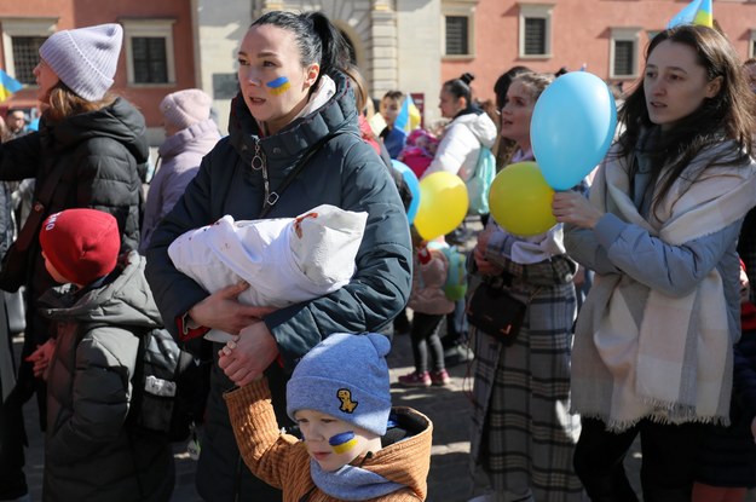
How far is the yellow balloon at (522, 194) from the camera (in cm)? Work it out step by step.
Edges: (523, 161), (523, 237)
Actual size ≈ 29.8 cm
Size in pixels = 237 − 161 = 76 px
Focal length ≈ 700 px
Distance = focal length × actual size ÷ size in pixels = 700 × 29.8 ÷ 76 = 274.5 cm
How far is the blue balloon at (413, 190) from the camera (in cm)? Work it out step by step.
Edges: (393, 159), (412, 224)
Actual size ≈ 39.6 cm
Size in pixels = √((412 − 393)² + (224 − 159)²) = 68 px
Distance = focal length × actual size ÷ size in pixels = 700 × 39.6 ÷ 68 = 407.6 cm
